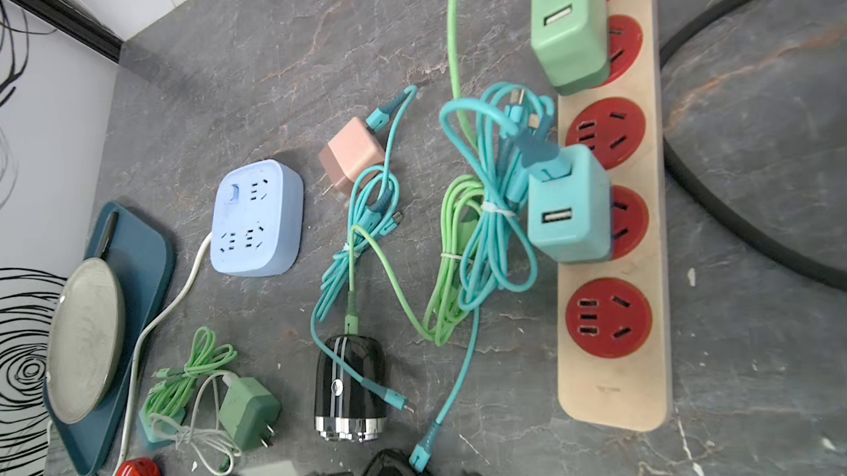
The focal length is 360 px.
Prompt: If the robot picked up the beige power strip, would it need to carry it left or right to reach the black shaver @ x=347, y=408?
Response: left

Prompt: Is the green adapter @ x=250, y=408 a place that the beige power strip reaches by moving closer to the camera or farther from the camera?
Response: farther

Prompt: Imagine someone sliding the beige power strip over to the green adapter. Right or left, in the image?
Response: left

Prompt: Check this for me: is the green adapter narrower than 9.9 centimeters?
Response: Yes.

